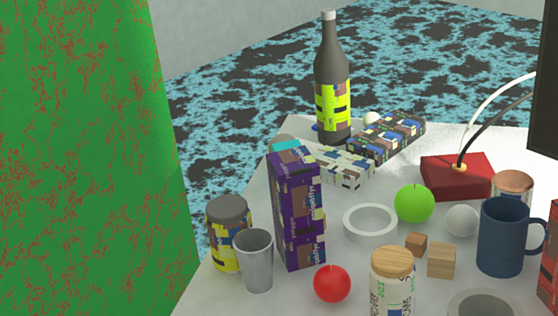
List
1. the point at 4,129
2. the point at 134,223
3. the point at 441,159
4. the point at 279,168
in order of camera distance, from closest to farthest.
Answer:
1. the point at 279,168
2. the point at 4,129
3. the point at 441,159
4. the point at 134,223

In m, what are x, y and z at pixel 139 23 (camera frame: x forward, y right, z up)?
(1.502, -0.330, 0.318)

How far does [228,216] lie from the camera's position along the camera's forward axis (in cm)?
102.3

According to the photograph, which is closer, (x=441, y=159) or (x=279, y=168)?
(x=279, y=168)

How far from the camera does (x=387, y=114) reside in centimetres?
144.0

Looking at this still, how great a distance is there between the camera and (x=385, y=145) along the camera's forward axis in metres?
1.326

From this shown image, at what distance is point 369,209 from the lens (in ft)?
3.863

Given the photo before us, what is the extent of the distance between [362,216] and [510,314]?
34.7 cm

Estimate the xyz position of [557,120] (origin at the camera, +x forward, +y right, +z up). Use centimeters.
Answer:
(104.2, 45.6, 6.2)

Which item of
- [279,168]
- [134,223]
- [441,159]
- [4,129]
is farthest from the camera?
[134,223]

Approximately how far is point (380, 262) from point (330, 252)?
21.1cm

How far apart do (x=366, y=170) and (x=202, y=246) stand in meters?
1.450

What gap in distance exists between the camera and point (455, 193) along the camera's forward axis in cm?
119.3

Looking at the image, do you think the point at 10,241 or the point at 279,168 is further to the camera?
the point at 10,241

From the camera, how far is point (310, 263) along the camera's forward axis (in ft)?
3.531

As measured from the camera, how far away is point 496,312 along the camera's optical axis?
932mm

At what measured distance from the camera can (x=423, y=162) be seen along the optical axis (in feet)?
4.130

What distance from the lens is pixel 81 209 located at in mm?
1337

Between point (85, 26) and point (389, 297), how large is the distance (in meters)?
0.824

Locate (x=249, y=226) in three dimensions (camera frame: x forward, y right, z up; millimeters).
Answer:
(1051, -50, -114)

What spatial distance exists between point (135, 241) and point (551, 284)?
0.982 m

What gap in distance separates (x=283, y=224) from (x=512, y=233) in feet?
1.156

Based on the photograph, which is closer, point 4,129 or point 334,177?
point 4,129
